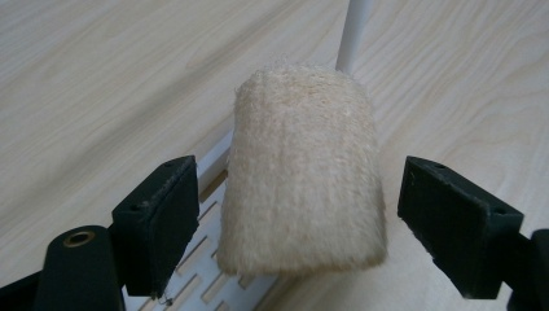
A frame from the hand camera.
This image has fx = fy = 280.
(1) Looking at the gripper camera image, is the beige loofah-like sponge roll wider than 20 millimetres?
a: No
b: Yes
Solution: b
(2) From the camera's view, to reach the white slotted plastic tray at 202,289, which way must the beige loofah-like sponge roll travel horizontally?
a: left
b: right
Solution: a
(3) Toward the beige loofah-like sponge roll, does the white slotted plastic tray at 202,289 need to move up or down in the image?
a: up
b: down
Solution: a
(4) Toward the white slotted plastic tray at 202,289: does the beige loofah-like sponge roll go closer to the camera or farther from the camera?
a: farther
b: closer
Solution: a
